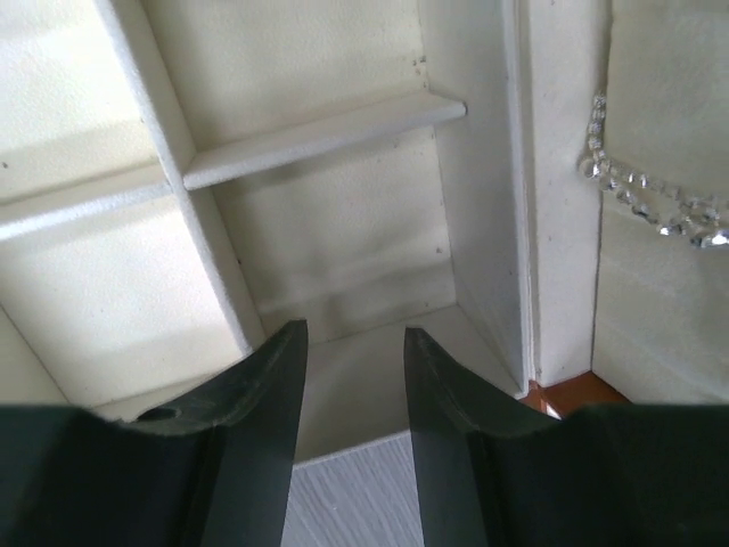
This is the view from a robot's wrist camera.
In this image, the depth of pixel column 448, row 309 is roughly 0.180 m.
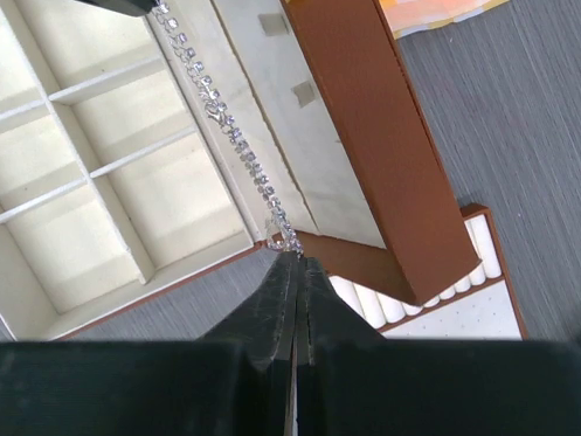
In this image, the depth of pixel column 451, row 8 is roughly 0.333 m.
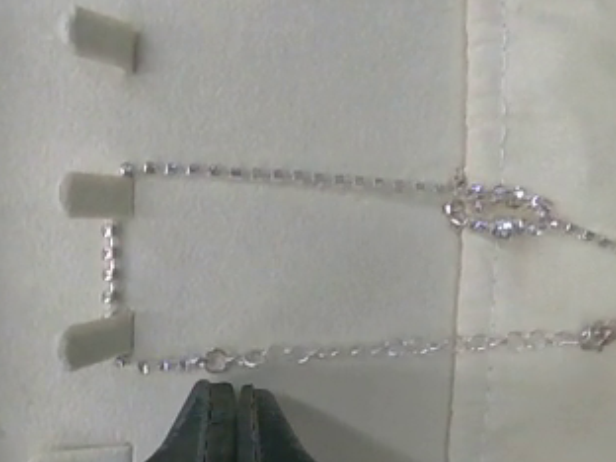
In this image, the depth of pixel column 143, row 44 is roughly 0.149 m.
